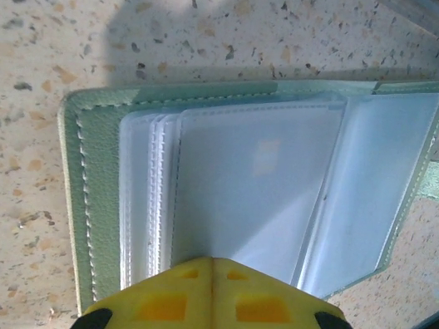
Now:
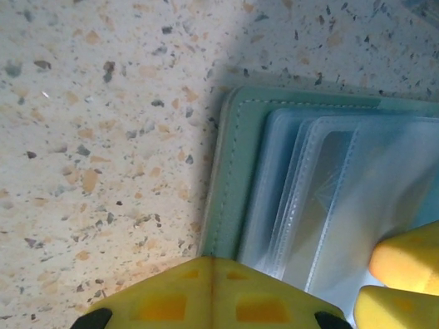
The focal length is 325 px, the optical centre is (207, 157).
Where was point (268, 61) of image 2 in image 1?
[161, 34]
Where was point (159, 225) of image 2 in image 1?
[51, 223]
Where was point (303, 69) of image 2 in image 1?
[208, 42]
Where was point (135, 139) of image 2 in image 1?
[0, 130]
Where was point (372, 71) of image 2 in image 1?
[294, 43]
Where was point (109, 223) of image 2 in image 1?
out of view
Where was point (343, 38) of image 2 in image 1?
[255, 5]
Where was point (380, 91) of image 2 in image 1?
[307, 65]
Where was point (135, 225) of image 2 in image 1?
[19, 225]
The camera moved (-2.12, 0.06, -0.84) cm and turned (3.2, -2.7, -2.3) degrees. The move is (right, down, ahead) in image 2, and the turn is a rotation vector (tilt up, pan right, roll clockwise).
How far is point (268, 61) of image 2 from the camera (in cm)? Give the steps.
Same point in image 1: (161, 34)
Lens distortion: small
Corrected for the turn = (161, 34) rotated by (-3.2, 2.7, 2.3) degrees = (182, 54)
Parallax in x = 182 - 268 = -86 px
Pixels from centre = 182 - 207 = -25 px
Depth = (focal length · move right - pixels from centre · move ahead) / parallax = (325 · (-2.12) - (-25) · (-0.84)) / (-86) = (-689 - 21) / (-86) = -710 / (-86) = 8.3 cm
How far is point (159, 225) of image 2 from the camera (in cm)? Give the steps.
Same point in image 1: (51, 223)
Lens distortion: small
Corrected for the turn = (51, 223) rotated by (-3.2, 2.7, 2.3) degrees = (65, 235)
Parallax in x = 65 - 159 = -94 px
Pixels from centre = 65 - 207 = -142 px
Depth = (focal length · move right - pixels from centre · move ahead) / parallax = (325 · (-2.12) - (-142) · (-0.84)) / (-94) = (-689 - 119.28) / (-94) = -808.28 / (-94) = 8.6 cm
